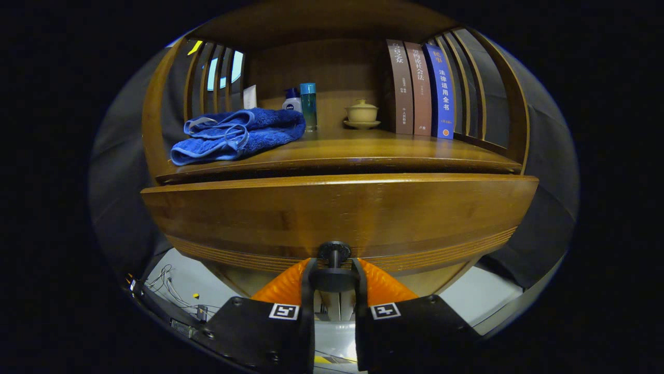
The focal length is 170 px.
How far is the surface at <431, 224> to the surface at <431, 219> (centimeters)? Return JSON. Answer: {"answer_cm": 0.5}
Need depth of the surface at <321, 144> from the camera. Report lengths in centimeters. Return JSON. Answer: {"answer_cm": 19.3}
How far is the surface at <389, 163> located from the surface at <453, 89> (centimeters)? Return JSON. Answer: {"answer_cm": 30.8}
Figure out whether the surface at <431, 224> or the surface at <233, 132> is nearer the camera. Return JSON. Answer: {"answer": "surface at <431, 224>"}
